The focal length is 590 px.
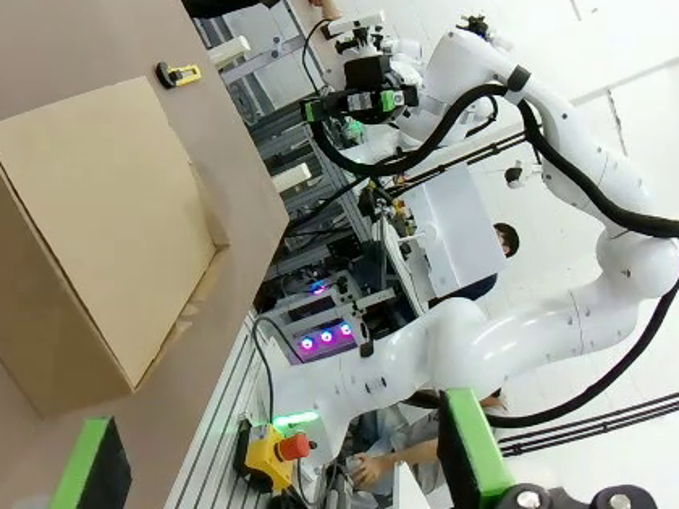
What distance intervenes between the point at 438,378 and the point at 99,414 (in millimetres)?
606

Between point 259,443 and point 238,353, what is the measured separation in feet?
0.582

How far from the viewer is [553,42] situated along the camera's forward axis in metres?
3.669

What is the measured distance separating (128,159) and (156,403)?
0.699 feet

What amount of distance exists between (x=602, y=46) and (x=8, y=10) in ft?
13.194

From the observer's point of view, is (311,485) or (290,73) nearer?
(311,485)

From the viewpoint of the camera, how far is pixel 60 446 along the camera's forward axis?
13.93 inches

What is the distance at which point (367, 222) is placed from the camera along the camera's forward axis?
8.365 feet

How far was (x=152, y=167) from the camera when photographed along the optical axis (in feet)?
1.486

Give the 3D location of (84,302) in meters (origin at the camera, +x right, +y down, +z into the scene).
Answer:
(-0.145, 0.028, 0.312)

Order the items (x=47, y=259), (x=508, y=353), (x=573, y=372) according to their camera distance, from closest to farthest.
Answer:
1. (x=47, y=259)
2. (x=508, y=353)
3. (x=573, y=372)

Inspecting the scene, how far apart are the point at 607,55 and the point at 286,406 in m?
3.725

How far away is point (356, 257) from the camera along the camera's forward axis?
8.987ft

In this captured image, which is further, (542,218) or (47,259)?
(542,218)

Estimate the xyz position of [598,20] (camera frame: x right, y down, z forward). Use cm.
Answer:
(182.4, -158.7, 355.5)

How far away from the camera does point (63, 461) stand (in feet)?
1.150

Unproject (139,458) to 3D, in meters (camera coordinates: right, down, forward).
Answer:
(-0.157, 0.165, 0.432)

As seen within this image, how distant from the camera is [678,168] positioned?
3929mm

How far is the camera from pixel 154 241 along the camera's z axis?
16.49 inches

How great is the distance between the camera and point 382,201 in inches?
109.03

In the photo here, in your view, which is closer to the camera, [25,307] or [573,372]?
[25,307]

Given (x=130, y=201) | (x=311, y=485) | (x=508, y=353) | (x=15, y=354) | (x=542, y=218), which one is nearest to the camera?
(x=15, y=354)

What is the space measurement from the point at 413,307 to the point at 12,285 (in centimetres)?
252.4
